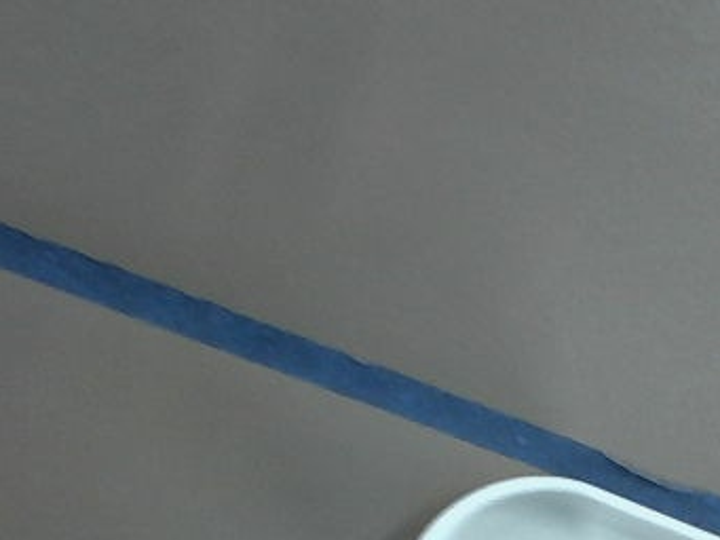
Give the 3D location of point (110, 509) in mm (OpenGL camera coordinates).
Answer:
(-58, -56, -225)

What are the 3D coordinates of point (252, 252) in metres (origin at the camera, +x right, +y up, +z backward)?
(-0.025, 0.004, -0.231)

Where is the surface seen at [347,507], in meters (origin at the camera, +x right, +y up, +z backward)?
(-0.003, -0.057, -0.233)

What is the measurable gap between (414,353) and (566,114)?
69 millimetres

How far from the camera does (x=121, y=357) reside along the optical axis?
226 millimetres

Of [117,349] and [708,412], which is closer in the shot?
[117,349]

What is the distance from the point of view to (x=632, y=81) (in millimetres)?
245

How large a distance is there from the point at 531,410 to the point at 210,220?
90 mm

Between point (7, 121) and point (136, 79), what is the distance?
0.098ft

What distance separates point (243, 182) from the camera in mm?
231

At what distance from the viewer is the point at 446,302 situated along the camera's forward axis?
0.777 feet

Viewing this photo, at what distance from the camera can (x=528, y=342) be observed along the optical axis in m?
0.24

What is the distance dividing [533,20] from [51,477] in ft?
0.51

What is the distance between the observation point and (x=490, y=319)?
238 millimetres

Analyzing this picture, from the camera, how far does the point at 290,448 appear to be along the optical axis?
0.757 ft

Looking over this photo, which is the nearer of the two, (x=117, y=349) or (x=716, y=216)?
(x=117, y=349)

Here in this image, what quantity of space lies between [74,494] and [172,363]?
0.123 ft

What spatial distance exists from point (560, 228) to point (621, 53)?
1.77 inches

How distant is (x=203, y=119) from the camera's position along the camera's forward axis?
0.23 metres

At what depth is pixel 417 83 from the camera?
9.33 inches
